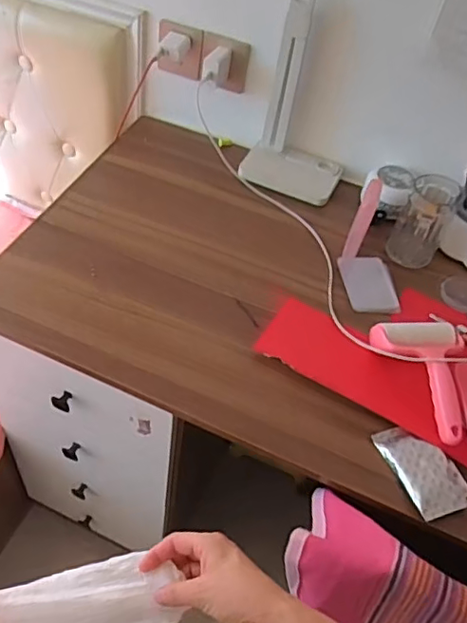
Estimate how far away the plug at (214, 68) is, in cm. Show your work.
Opposite edges: (223, 46), (215, 85)
Physical size ≈ 7.0 cm
Size in the image = sqrt((223 - 215)^2 + (85 - 46)^2) = 40 px
Focal length ≈ 570 px
Depth = focal length * physical size / size in the image = 570 * 7.0 / 40 = 99.8 cm
